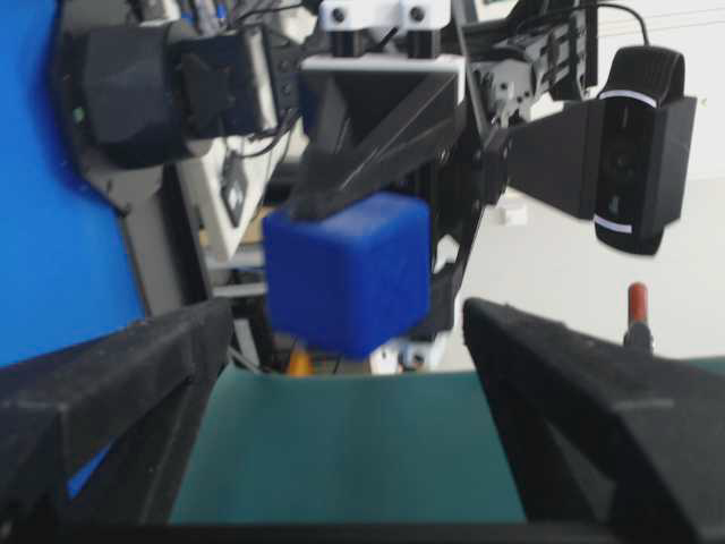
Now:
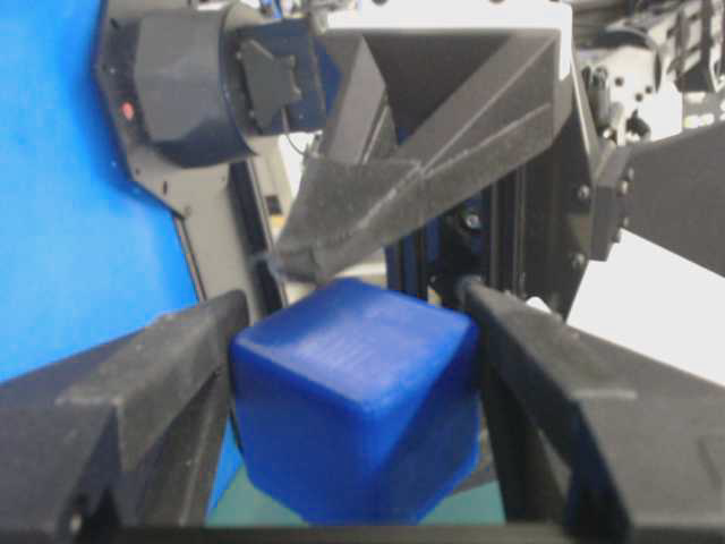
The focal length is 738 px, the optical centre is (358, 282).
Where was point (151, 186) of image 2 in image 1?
[97, 184]
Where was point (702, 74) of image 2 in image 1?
[571, 85]
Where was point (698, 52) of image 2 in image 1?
[567, 67]
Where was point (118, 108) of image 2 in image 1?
[70, 112]
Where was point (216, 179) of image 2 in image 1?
[153, 181]
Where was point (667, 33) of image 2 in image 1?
[541, 50]
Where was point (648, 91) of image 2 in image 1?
[526, 95]
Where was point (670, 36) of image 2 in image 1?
[543, 53]
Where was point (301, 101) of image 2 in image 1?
[235, 108]
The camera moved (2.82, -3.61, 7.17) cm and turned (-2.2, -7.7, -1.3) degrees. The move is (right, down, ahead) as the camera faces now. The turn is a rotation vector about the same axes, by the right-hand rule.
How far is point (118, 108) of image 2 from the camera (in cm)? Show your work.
Match in image 1: (70, 112)
Lens distortion: small
Corrected for the turn = (70, 112) rotated by (2.2, 7.7, 1.3) degrees = (181, 84)
Parallax in x = 181 - 118 = 63 px
Pixels from centre = 181 - 358 = -177 px
Depth = (focal length * move right - pixels from centre * move ahead) / parallax = (738 * 2.82 - (-177) * 7.17) / 63 = (2081.16 - (-1269.09)) / 63 = 3350.25 / 63 = 53.2 cm
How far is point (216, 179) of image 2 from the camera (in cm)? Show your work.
Match in image 1: (153, 181)
Lens distortion: small
Corrected for the turn = (153, 181) rotated by (2.2, 7.7, 1.3) degrees = (258, 152)
Parallax in x = 258 - 216 = 42 px
Pixels from centre = 258 - 358 = -100 px
Depth = (focal length * move right - pixels from centre * move ahead) / parallax = (738 * 2.82 - (-100) * 7.17) / 42 = (2081.16 - (-717)) / 42 = 2798.16 / 42 = 66.6 cm
